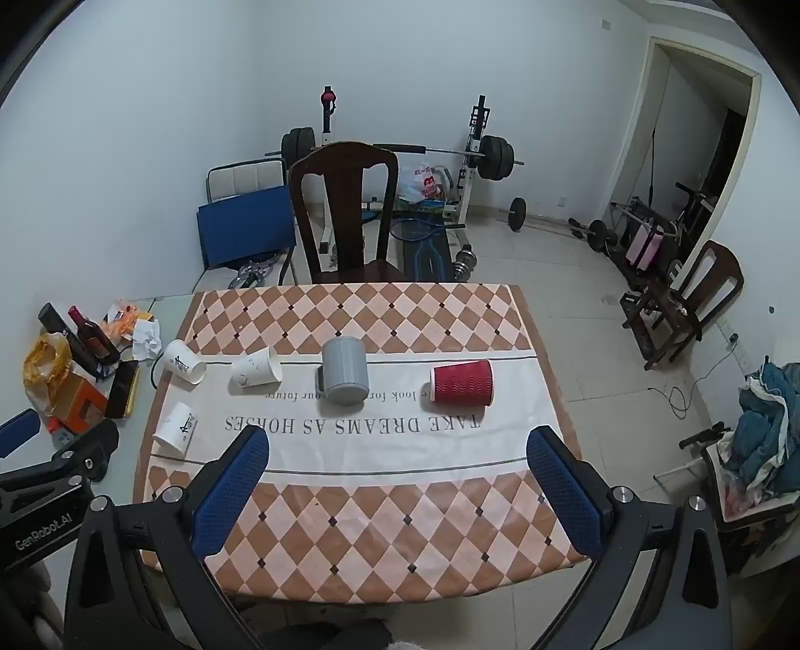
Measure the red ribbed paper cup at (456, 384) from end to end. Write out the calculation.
Real size ≈ 11.1 cm
Endpoints: (430, 384), (493, 384)
Size in pixels = 493 − 430 = 63 px
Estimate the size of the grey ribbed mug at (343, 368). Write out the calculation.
Real size ≈ 12.6 cm
Endpoints: (343, 336), (343, 405)
Size in pixels = 405 − 336 = 69 px
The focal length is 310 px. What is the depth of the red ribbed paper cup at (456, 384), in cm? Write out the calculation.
Distance from the camera = focal length × real size / size in pixels = 310 × 11.1 / 63 = 54.6 cm
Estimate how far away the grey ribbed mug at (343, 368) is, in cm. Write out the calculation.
Distance from the camera = focal length × real size / size in pixels = 310 × 12.6 / 69 = 56.6 cm
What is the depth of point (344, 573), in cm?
37.3
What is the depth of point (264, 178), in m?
1.17
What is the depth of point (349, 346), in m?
0.55
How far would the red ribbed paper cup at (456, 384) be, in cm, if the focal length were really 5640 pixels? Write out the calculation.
Distance from the camera = focal length × real size / size in pixels = 5640 × 11.1 / 63 = 993.7 cm
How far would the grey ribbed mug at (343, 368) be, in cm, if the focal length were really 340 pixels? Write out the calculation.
Distance from the camera = focal length × real size / size in pixels = 340 × 12.6 / 69 = 62.1 cm
